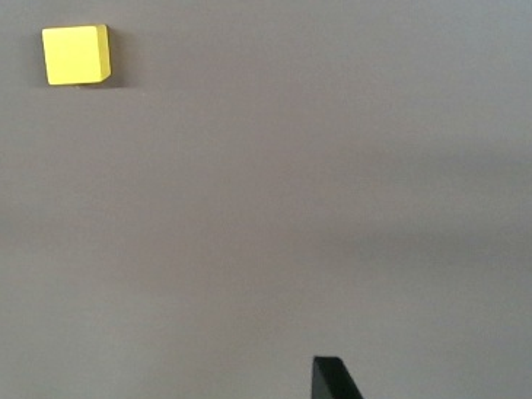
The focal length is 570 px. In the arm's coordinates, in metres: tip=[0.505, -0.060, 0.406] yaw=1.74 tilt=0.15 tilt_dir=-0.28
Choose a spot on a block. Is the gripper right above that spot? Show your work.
Block: at (76, 53)
Where the gripper would land: (200, 122)
Offset right in the image ≈ -0.107 m
Offset up in the image ≈ 0.072 m
Image right, in the arm's axes = (cos(yaw), sin(yaw)) = (cos(1.74), sin(1.74)) = (-0.168, 0.986)
Image up, in the arm's axes = (-sin(yaw), cos(yaw)) = (-0.986, -0.168)
Move = offset right * image right + offset up * image up = -0.107 * (-0.168, 0.986) + 0.072 * (-0.986, -0.168) = (-0.053, -0.118) m
Target = tip + move = (0.505, -0.060) + (-0.053, -0.118) = (0.452, -0.178) m
Length of the move = sqrt((-0.053)^2 + (-0.118)^2) = 0.129 m
Lined up (within 0.02 m)? 0.129 >= 0.02, so no
